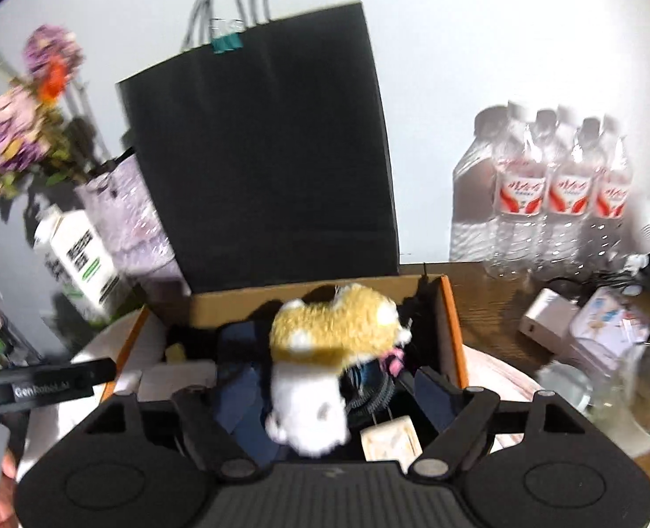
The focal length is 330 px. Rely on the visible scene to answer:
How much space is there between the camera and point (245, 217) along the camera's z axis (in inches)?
12.63

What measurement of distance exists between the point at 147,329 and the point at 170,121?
0.224 m

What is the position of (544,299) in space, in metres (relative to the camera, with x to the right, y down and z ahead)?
(0.245, 0.034, 0.306)

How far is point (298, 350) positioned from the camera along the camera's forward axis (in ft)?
0.762

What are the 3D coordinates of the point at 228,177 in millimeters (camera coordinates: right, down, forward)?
(-92, -83, 297)

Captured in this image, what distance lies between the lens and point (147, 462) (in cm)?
4.9

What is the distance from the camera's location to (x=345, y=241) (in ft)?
1.014

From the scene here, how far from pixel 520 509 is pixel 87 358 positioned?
41.9 cm

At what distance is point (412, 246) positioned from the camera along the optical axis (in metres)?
0.437

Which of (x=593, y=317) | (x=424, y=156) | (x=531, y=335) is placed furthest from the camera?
(x=424, y=156)

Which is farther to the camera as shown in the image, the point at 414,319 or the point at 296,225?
the point at 296,225

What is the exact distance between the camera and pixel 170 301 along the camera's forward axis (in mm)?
329

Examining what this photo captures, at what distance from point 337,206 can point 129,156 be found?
0.810 ft

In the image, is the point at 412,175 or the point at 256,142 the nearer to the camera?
the point at 256,142

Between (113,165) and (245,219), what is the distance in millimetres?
176

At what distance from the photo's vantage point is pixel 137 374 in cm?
29.6

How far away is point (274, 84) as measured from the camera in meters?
0.235

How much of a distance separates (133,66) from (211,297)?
0.318 meters

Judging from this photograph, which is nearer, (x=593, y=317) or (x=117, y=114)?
(x=593, y=317)

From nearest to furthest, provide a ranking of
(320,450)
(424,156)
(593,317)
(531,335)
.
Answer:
1. (320,450)
2. (593,317)
3. (531,335)
4. (424,156)

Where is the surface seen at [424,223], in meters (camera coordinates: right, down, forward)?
(0.129, -0.053, 0.410)

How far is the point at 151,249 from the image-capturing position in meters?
0.368

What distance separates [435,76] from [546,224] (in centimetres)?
23.8
